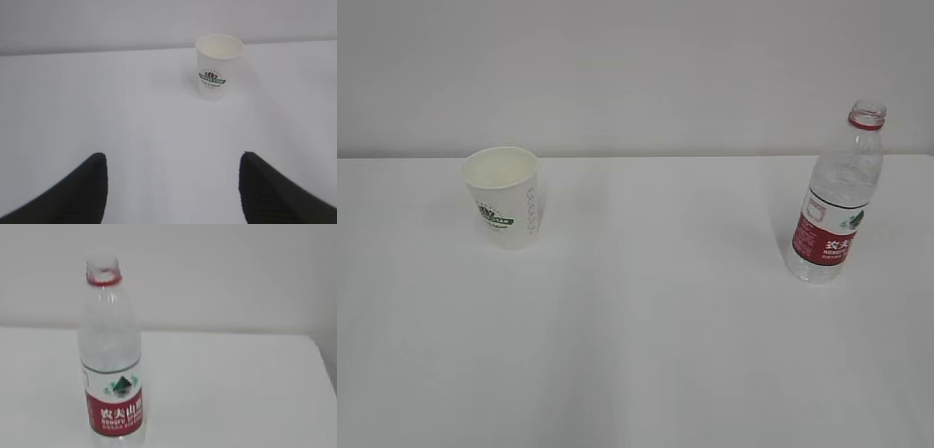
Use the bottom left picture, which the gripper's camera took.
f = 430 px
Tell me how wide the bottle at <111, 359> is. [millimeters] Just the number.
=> 61
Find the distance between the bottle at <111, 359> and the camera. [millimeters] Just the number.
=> 420
